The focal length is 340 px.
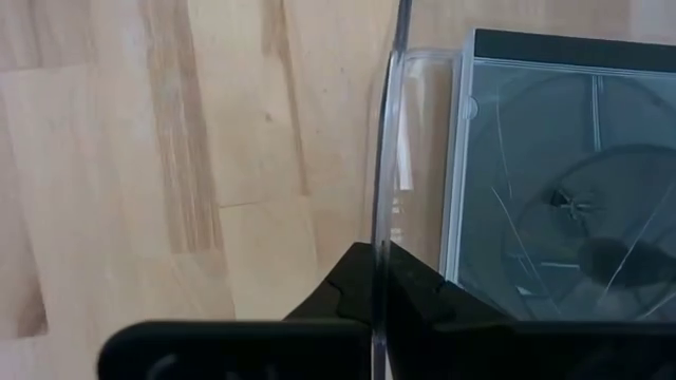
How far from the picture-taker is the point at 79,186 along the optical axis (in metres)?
0.17

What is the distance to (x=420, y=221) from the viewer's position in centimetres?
18.7

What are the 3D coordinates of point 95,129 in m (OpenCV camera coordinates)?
(-0.122, -0.031, 0.170)

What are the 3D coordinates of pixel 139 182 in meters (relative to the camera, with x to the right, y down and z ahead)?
(-0.102, -0.004, 0.174)

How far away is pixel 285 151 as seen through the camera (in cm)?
17.9

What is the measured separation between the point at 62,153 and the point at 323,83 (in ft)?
0.45

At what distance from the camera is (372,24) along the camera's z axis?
178 millimetres

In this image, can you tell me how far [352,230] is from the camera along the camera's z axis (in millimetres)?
185

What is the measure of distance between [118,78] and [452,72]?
6.76 inches

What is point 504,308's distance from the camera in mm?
187

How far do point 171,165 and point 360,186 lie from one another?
98mm

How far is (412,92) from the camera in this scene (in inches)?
7.18

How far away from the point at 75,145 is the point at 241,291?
0.11 metres

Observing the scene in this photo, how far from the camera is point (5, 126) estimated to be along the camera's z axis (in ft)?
0.55

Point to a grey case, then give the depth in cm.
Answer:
(570, 179), 18.4 cm
